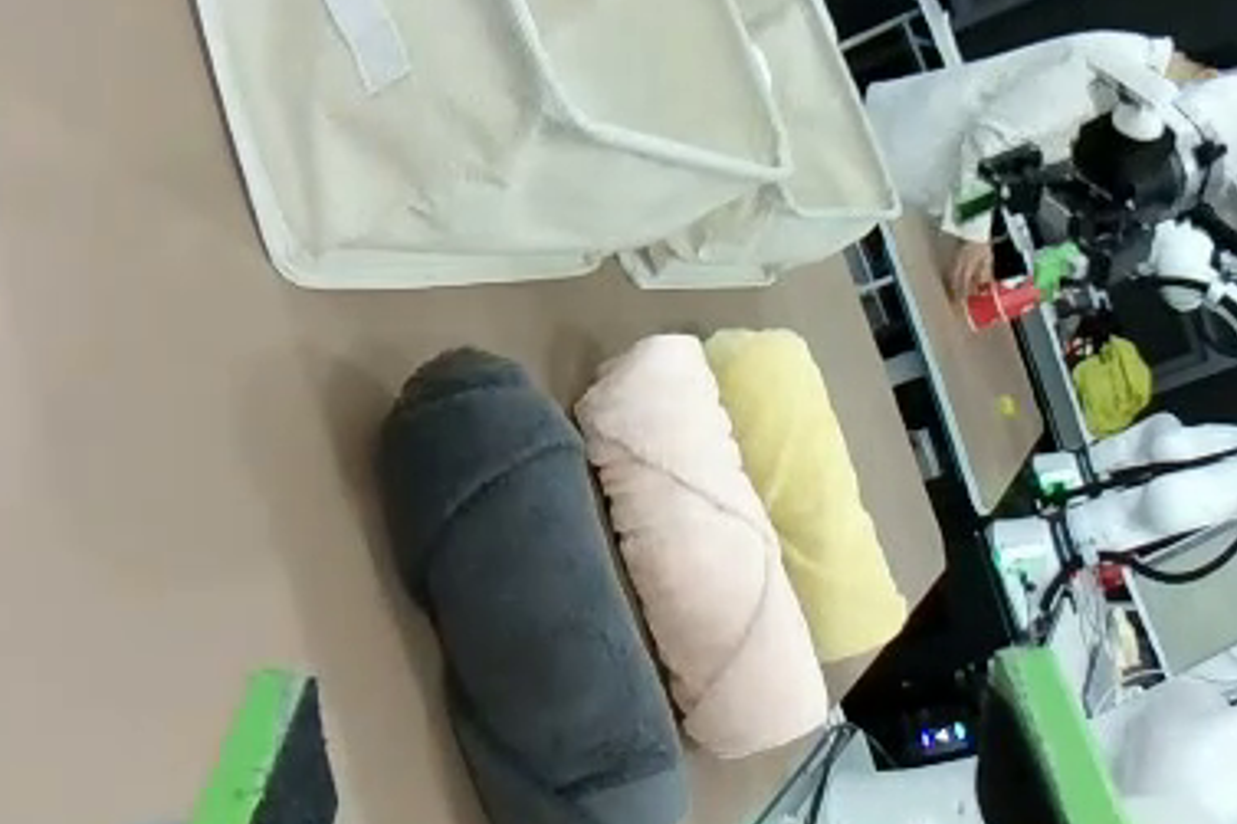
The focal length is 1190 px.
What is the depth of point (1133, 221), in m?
0.851
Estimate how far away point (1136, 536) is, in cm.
204.6
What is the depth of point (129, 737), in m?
0.313
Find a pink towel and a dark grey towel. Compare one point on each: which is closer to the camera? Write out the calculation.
Pink towel: at (700, 572), depth ≈ 57.8 cm
Dark grey towel: at (526, 605), depth ≈ 41.8 cm
Comparison: 41.8 < 57.8
Closer: dark grey towel
